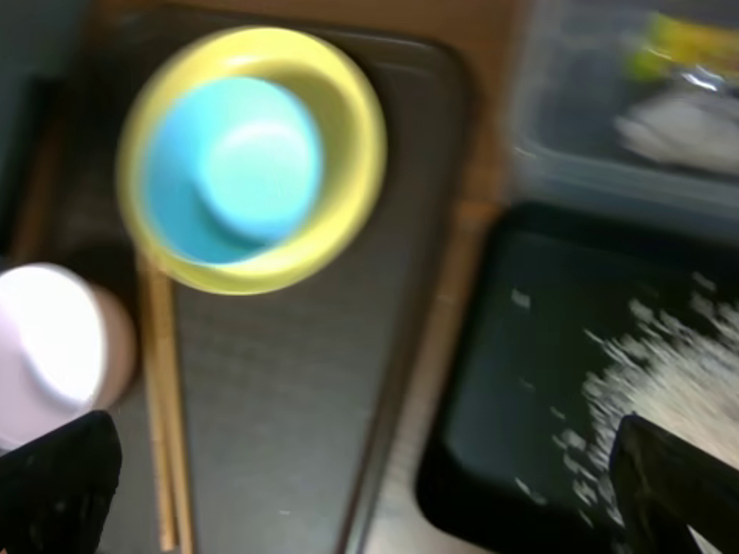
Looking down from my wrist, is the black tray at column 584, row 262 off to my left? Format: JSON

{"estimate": false}

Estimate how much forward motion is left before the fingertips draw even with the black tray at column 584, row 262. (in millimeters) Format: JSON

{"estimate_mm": 207}

